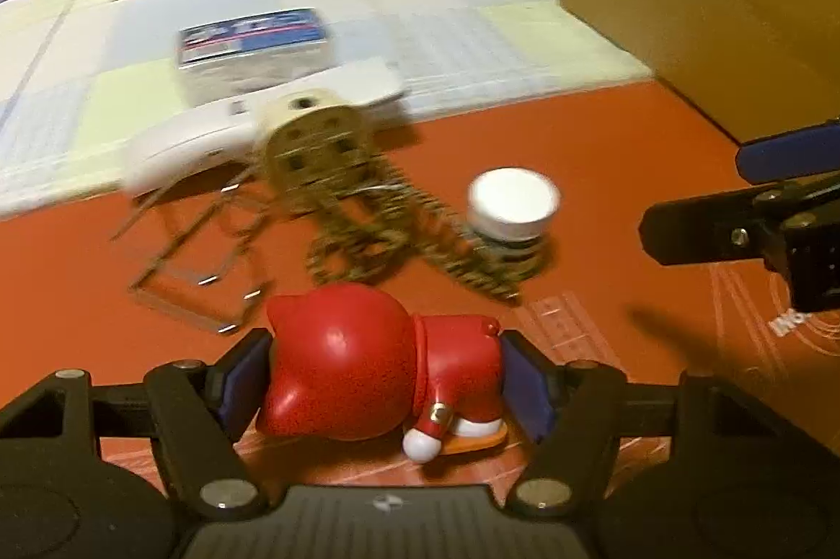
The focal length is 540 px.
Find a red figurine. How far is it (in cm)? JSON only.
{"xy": [373, 371], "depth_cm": 12.7}
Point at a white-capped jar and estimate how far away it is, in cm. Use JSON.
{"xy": [513, 204], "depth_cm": 18.8}
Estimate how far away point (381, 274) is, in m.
0.209
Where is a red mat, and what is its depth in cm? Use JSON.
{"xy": [5, 328], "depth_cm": 18.5}
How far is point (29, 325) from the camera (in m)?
0.187
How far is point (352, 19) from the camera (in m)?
0.384
